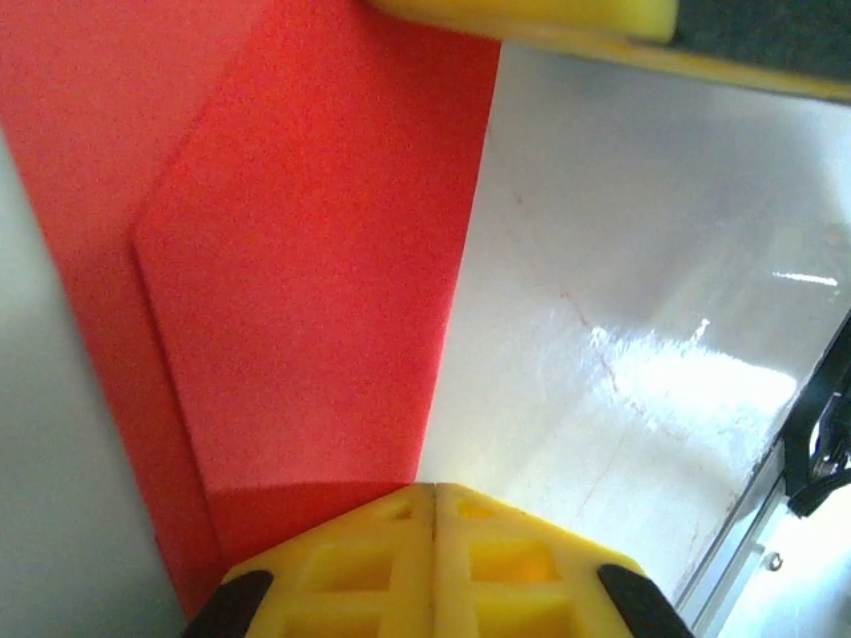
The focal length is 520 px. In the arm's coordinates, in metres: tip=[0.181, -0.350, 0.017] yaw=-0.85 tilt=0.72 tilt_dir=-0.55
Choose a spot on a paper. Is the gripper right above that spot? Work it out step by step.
Paper: pixel (294, 267)
Spot straight below the gripper: (426, 506)
Gap right in the image ≈ -0.023 m
Gap up in the image ≈ 0.047 m
Image right, in the arm's axes = (cos(yaw), sin(yaw)) = (cos(-0.85), sin(-0.85)) = (0.660, -0.751)
Image up, in the arm's axes = (-sin(yaw), cos(yaw)) = (0.751, 0.660)
Move = gap right * image right + gap up * image up = -0.023 * (0.660, -0.751) + 0.047 * (0.751, 0.660) = (0.020, 0.048) m
New position = tip + move = (0.181, -0.350) + (0.020, 0.048) = (0.201, -0.302) m
Distance to move = sqrt(0.020^2 + 0.048^2) = 0.052 m
Lined up (within 0.02 m)? 0.052 >= 0.02, so no
